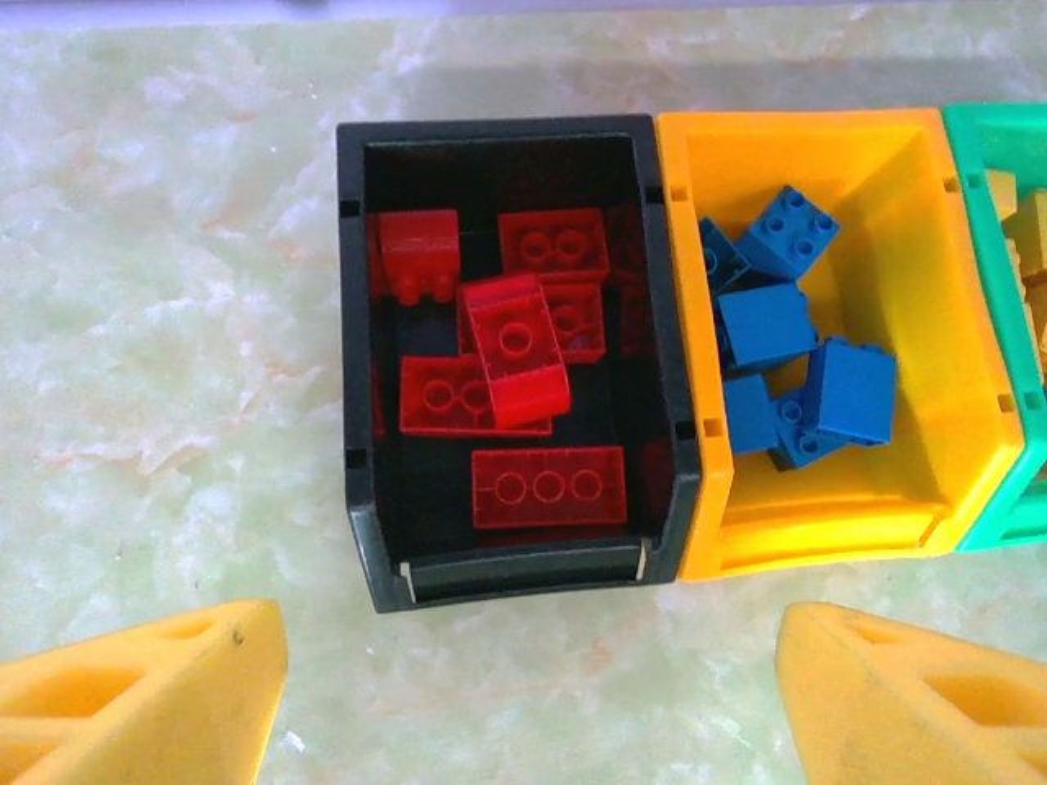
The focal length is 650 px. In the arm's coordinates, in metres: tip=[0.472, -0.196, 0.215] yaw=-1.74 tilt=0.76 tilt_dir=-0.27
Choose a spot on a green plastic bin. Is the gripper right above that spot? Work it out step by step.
Green plastic bin: at (992, 123)
Going straight down, the gripper lands at: (491, 566)
Gap right in the image ≈ 0.197 m
Gap up in the image ≈ 0.177 m
Image right, in the arm's axes = (cos(yaw), sin(yaw)) = (cos(-1.74), sin(-1.74)) = (-0.168, -0.986)
Image up, in the arm's axes = (-sin(yaw), cos(yaw)) = (0.986, -0.168)
Move = gap right × image right + gap up × image up = 0.197 × (-0.168, -0.986) + 0.177 × (0.986, -0.168) = (0.141, -0.224) m
New position = tip + move = (0.472, -0.196) + (0.141, -0.224) = (0.613, -0.420) m
Distance to move = √(0.141² + (-0.224)²) = 0.265 m
Lined up (within 0.02 m)? 0.265 ≥ 0.02, so no
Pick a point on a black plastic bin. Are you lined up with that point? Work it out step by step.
Black plastic bin: at (352, 327)
Going straight down, the gripper lands at: (491, 566)
Gap right in the image ≈ -0.051 m
Gap up in the image ≈ 0.080 m
Image right, in the arm's axes = (cos(yaw), sin(yaw)) = (cos(-1.74), sin(-1.74)) = (-0.168, -0.986)
Image up, in the arm's axes = (-sin(yaw), cos(yaw)) = (0.986, -0.168)
Move = gap right × image right + gap up × image up = -0.051 × (-0.168, -0.986) + 0.080 × (0.986, -0.168) = (0.087, 0.037) m
New position = tip + move = (0.472, -0.196) + (0.087, 0.037) = (0.559, -0.159) m
Distance to move = √(0.087² + 0.037²) = 0.095 m
Lined up (within 0.02 m)? 0.095 ≥ 0.02, so no
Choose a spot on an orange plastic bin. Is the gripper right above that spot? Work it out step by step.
Orange plastic bin: at (918, 244)
Going straight down, the gripper lands at: (491, 566)
Gap right in the image ≈ 0.171 m
Gap up in the image ≈ 0.131 m
Image right, in the arm's axes = (cos(yaw), sin(yaw)) = (cos(-1.74), sin(-1.74)) = (-0.168, -0.986)
Image up, in the arm's axes = (-sin(yaw), cos(yaw)) = (0.986, -0.168)
Move = gap right × image right + gap up × image up = 0.171 × (-0.168, -0.986) + 0.131 × (0.986, -0.168) = (0.100, -0.191) m
New position = tip + move = (0.472, -0.196) + (0.100, -0.191) = (0.572, -0.387) m
Distance to move = √(0.100² + (-0.191)²) = 0.216 m
Lined up (within 0.02 m)? 0.216 ≥ 0.02, so no
